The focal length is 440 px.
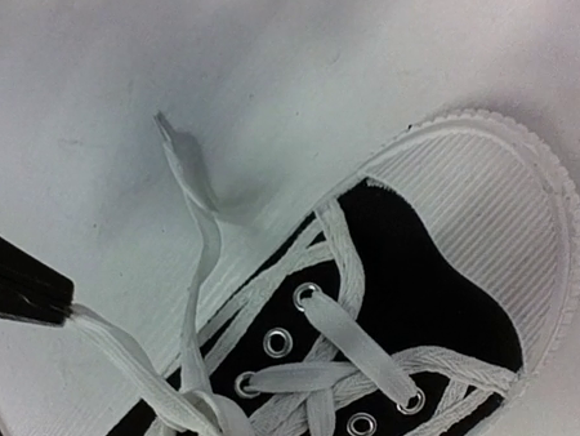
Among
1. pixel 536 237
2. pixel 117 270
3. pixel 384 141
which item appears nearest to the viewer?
pixel 536 237

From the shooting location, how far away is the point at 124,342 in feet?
0.385

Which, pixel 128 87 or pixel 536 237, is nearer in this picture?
pixel 536 237

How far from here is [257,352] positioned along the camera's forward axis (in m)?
0.123

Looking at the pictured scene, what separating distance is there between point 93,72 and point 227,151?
0.113 meters

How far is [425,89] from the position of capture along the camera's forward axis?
16.6cm

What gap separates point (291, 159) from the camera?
0.185 m

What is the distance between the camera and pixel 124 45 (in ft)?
0.756

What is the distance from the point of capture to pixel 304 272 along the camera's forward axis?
5.04 inches

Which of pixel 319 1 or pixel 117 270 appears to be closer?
pixel 319 1

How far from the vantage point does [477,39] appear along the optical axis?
15.9 centimetres

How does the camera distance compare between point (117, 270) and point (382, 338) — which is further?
point (117, 270)

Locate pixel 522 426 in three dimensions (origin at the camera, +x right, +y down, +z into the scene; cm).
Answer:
(8.9, 7.7, 14.0)

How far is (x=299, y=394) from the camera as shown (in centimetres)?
11.5

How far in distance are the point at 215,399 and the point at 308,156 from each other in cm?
10.7

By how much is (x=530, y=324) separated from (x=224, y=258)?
0.419 feet

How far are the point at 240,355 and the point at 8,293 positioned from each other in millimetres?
67

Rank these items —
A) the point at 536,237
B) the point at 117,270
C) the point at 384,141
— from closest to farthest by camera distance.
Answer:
the point at 536,237
the point at 384,141
the point at 117,270

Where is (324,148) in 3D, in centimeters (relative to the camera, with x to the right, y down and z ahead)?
(1.4, -2.8, 18.0)

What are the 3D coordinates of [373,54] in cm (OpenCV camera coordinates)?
(3.5, -6.8, 17.5)

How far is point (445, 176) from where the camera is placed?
0.123 m

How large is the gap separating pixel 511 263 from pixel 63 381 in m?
0.244

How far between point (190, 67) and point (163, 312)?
0.122 metres
